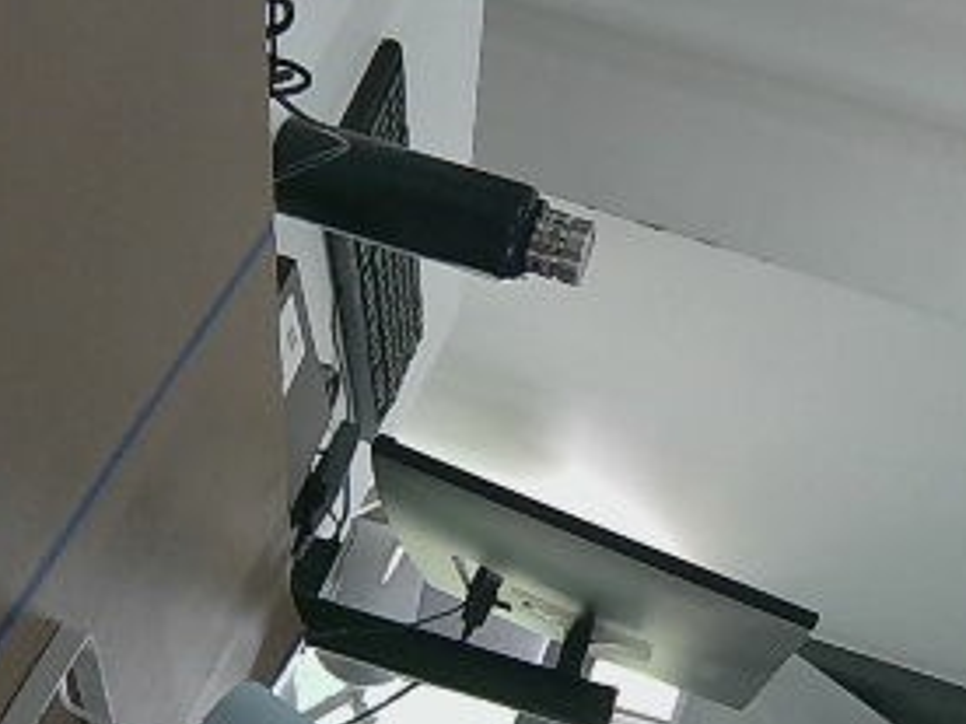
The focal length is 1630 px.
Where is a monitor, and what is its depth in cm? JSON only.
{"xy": [659, 617], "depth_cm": 117.0}
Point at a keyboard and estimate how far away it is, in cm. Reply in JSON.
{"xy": [379, 285], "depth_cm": 141.8}
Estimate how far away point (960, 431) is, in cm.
259.1
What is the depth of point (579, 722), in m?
1.29
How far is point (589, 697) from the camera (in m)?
1.29
